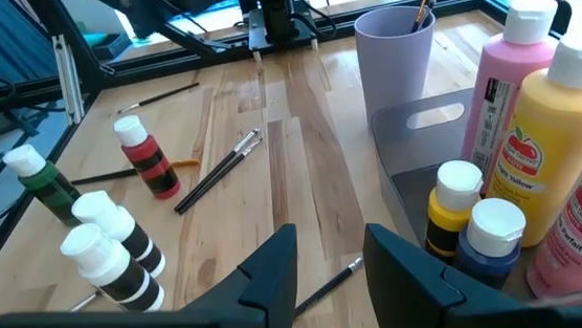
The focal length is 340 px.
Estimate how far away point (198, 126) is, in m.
0.485
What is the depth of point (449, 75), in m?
0.471
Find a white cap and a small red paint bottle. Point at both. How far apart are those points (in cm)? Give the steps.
White cap: pixel (497, 223), depth: about 17.9 cm
Small red paint bottle: pixel (143, 152), depth: about 34.5 cm
Difference across the image: about 27.1 cm
Depth difference = 34.5 - 17.9 = 16.6 cm
Straight-line distance = sqrt(difference across the image^2 + depth difference^2) = sqrt(27.1^2 + 16.6^2) = 31.8 cm
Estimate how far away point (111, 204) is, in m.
0.264
